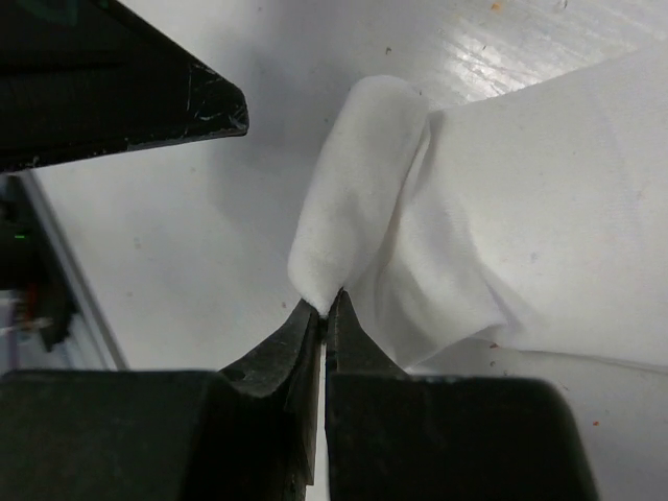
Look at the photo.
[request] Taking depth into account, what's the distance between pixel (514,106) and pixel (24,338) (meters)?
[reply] 0.498 m
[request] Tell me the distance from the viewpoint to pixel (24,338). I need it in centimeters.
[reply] 41.9 cm
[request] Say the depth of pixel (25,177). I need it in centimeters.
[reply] 41.5 cm
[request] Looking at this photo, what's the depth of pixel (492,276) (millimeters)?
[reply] 145 mm
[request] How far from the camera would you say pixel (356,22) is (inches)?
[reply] 7.0 in
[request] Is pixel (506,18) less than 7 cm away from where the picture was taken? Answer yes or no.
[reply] No
